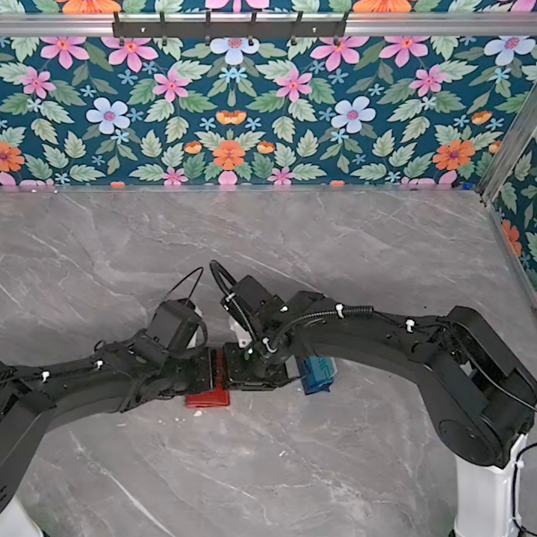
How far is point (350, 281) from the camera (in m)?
1.081
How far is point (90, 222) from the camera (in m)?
1.177
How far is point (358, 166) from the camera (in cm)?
122.7
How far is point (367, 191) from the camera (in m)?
1.235
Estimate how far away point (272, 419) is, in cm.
90.7
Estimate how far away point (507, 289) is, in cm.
107.0
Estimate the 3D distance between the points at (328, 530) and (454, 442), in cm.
35.9
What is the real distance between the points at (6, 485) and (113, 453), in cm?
40.9
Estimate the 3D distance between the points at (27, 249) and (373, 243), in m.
0.722
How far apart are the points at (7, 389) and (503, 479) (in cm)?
50.4
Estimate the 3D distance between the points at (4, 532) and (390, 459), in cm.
58.3
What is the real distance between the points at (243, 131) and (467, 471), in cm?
76.8
